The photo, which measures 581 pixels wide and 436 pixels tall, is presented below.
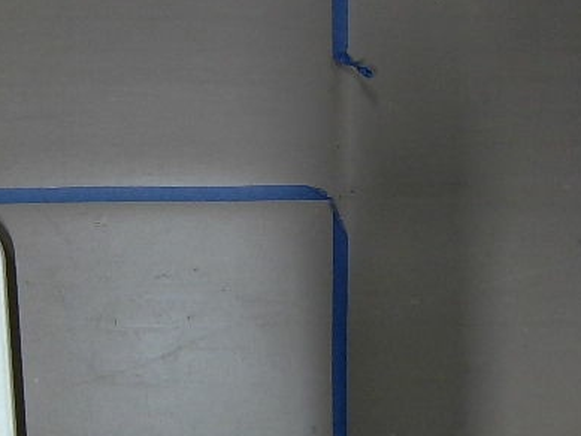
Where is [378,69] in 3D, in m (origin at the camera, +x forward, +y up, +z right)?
(0.447, 0.095, 0.057)

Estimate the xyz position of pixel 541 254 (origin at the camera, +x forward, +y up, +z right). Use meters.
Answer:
(0.458, -0.024, 0.167)

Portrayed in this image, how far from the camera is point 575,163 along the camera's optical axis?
0.451 m

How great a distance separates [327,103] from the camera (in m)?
0.450

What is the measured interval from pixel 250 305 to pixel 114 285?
0.301ft

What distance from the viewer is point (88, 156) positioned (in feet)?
1.497

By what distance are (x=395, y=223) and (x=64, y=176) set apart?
0.718ft

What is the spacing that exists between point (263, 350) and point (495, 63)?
242 millimetres

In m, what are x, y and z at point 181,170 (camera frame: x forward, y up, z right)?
(0.456, 0.031, -0.071)

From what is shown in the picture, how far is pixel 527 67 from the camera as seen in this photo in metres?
0.445

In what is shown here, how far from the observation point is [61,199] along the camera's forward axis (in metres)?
0.460

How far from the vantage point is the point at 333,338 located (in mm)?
467

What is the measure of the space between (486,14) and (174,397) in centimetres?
32.7

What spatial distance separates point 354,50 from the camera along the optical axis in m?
0.445

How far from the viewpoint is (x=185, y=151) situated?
455 millimetres

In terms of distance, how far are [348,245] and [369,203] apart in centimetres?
3.1

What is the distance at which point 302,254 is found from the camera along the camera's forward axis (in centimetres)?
46.1

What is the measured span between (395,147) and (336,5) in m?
0.097

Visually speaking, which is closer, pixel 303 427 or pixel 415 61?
pixel 415 61
